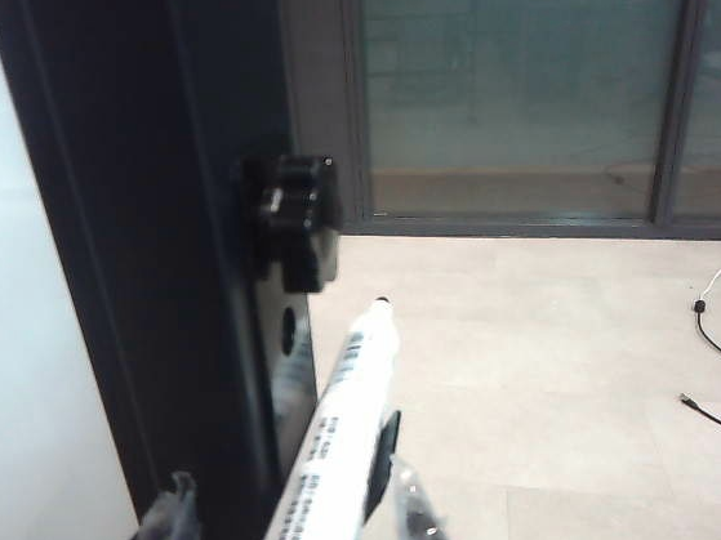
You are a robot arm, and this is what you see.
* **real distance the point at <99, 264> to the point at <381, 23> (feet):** 6
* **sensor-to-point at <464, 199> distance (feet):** 7
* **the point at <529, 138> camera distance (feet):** 6
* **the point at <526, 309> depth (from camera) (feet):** 6
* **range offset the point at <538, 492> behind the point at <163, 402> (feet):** 4
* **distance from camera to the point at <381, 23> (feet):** 6
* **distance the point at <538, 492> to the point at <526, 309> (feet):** 2
